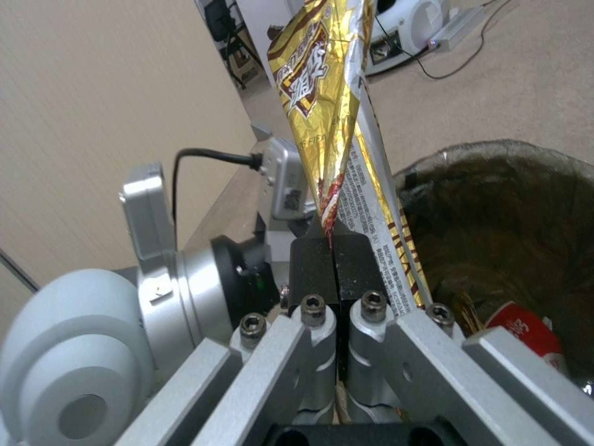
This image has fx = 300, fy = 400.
In the depth comparison of the spot at pixel column 49, row 73 and the spot at pixel column 129, row 33, the closer one is the spot at pixel column 49, row 73.
Depth comparison of the spot at pixel column 26, row 165 and the spot at pixel column 124, row 55: the farther is the spot at pixel column 124, row 55.
The nearer to the camera, of the spot at pixel column 189, row 140 and the spot at pixel column 23, row 194, is the spot at pixel column 23, row 194.
